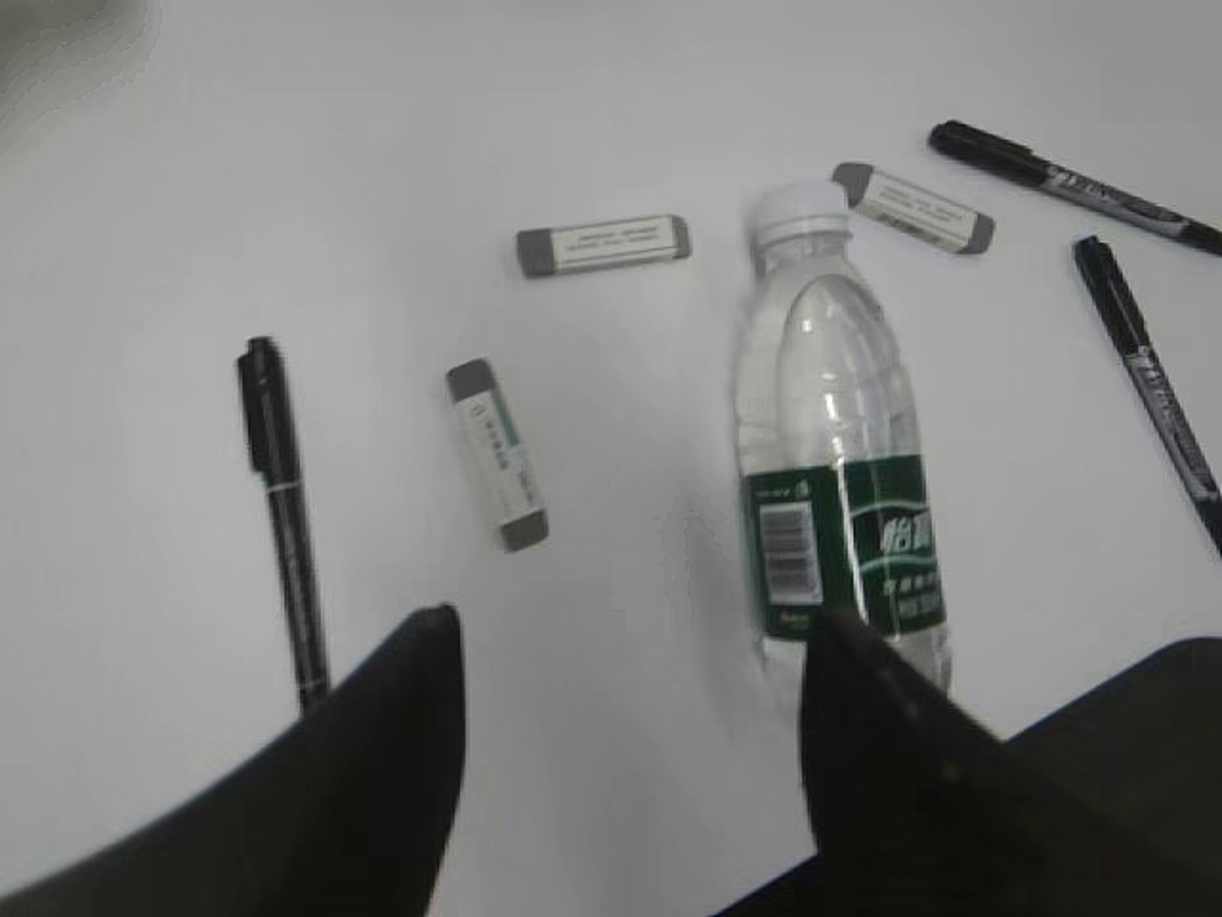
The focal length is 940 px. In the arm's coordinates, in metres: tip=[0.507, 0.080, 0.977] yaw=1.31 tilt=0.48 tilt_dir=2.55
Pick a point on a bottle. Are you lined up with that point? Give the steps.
Bottle: at (837, 530)
Where the gripper would land: (521, 577)
Offset right in the image ≈ 0.092 m
Offset up in the image ≈ 0.017 m
Image right, in the arm's axes = (cos(yaw), sin(yaw)) = (cos(1.31), sin(1.31)) = (0.258, 0.966)
Image up, in the arm's axes = (-sin(yaw), cos(yaw)) = (-0.966, 0.258)
Move = offset right × image right + offset up × image up = 0.092 × (0.258, 0.966) + 0.017 × (-0.966, 0.258) = (0.007, 0.093) m
Goal = tip + move = (0.507, 0.080) + (0.007, 0.093) = (0.514, 0.173) m
Length of the move = √(0.007² + 0.093²) = 0.093 m
Lined up (within 0.02 m)? 0.093 ≥ 0.02, so no
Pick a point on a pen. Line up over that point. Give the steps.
Pen: at (1012, 161)
Where the gripper would land: (521, 577)
Offset right in the image ≈ 0.188 m
Offset up in the image ≈ 0.159 m
Image right, in the arm's axes = (cos(yaw), sin(yaw)) = (cos(1.31), sin(1.31)) = (0.258, 0.966)
Image up, in the arm's axes = (-sin(yaw), cos(yaw)) = (-0.966, 0.258)
Move = offset right × image right + offset up × image up = 0.188 × (0.258, 0.966) + 0.159 × (-0.966, 0.258) = (-0.105, 0.223) m
Goal = tip + move = (0.507, 0.080) + (-0.105, 0.223) = (0.402, 0.303) m
Length of the move = √((-0.105)² + 0.223²) = 0.246 m
Lined up to begin with (within 0.02 m)? 0.246 ≥ 0.02, so no
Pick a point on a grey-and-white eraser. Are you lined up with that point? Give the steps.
Grey-and-white eraser: at (617, 243)
Where the gripper would land: (521, 577)
Offset right in the image ≈ 0.032 m
Offset up in the image ≈ 0.117 m
Image right, in the arm's axes = (cos(yaw), sin(yaw)) = (cos(1.31), sin(1.31)) = (0.258, 0.966)
Image up, in the arm's axes = (-sin(yaw), cos(yaw)) = (-0.966, 0.258)
Move = offset right × image right + offset up × image up = 0.032 × (0.258, 0.966) + 0.117 × (-0.966, 0.258) = (-0.105, 0.061) m
Goal = tip + move = (0.507, 0.080) + (-0.105, 0.061) = (0.402, 0.141) m
Length of the move = √((-0.105)² + 0.061²) = 0.121 m
Lined up (within 0.02 m)? 0.121 ≥ 0.02, so no
